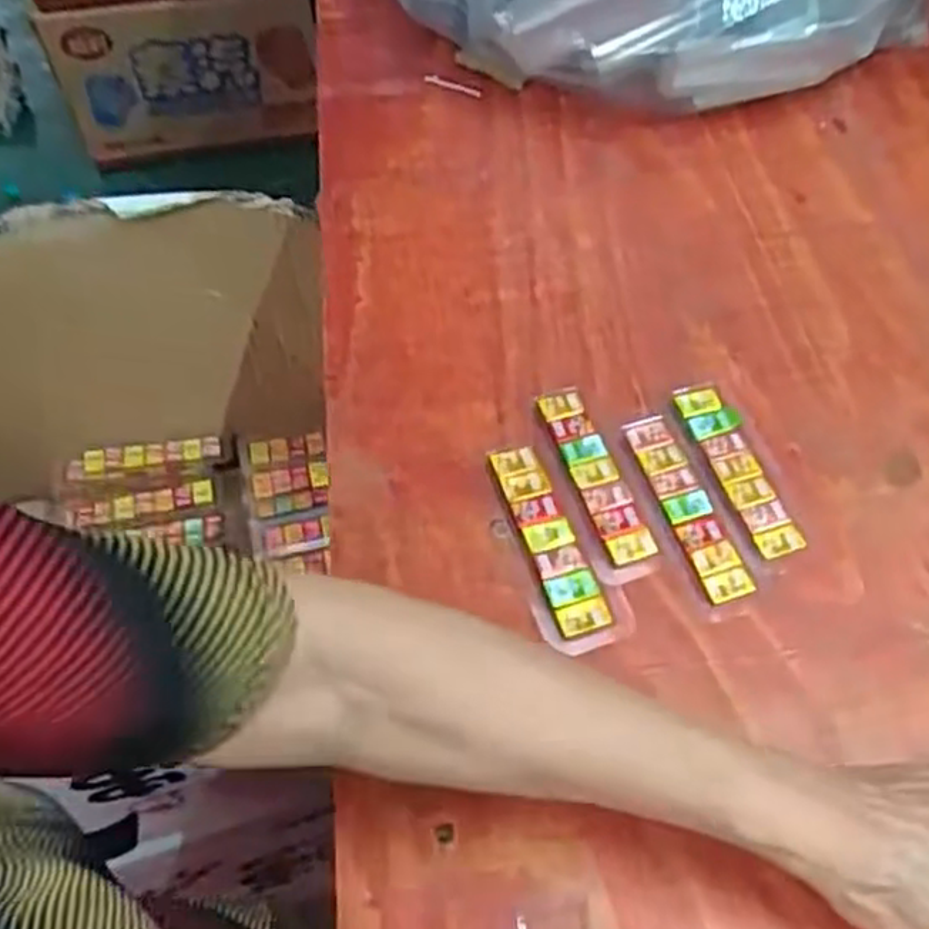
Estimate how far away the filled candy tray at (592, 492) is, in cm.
51.2
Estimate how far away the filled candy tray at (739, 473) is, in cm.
52.5
